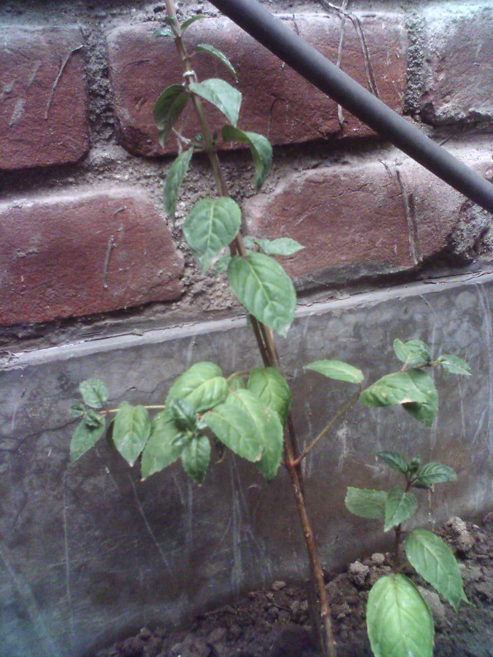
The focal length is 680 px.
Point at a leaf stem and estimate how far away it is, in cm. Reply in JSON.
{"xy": [328, 426], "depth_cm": 47.7}
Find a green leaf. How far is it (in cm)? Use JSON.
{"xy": [263, 429], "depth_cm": 39.3}
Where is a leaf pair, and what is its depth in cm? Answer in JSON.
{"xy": [382, 504], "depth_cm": 50.2}
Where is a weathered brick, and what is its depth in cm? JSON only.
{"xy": [258, 77], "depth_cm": 52.9}
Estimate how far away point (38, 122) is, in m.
0.496
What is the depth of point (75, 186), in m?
0.524
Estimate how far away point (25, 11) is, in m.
0.496
